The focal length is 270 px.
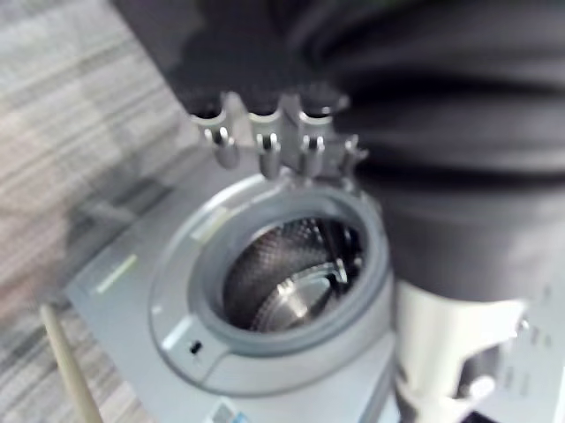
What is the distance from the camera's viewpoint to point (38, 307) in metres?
0.582

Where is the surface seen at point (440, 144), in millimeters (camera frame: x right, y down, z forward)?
(27, -14, 49)

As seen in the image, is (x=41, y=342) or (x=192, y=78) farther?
(x=41, y=342)

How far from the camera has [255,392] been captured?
0.310 meters

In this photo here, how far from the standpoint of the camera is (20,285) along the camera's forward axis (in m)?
0.550

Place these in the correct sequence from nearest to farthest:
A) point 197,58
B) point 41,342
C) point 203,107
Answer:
point 197,58, point 203,107, point 41,342

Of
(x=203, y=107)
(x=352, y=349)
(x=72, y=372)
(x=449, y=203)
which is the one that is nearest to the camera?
(x=449, y=203)

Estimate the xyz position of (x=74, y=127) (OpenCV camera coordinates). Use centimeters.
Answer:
(-45.0, -19.2, 55.7)

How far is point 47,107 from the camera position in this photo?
517mm

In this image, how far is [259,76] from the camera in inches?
3.00

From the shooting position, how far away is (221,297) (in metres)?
0.472

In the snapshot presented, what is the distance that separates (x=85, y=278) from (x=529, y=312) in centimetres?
74.0

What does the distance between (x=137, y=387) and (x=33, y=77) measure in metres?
0.577

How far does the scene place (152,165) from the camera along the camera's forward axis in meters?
0.699

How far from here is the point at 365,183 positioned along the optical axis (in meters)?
0.063

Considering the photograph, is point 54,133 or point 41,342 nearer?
point 54,133

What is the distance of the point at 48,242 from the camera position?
56.9 cm

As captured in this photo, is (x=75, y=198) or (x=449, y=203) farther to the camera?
(x=75, y=198)

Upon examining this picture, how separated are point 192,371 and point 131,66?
649 millimetres

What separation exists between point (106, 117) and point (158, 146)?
0.128 m

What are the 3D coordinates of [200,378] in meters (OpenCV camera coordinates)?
(-0.114, 0.204, 0.342)

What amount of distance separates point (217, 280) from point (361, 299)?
0.901 ft

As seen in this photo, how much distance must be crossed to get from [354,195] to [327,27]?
45.9cm
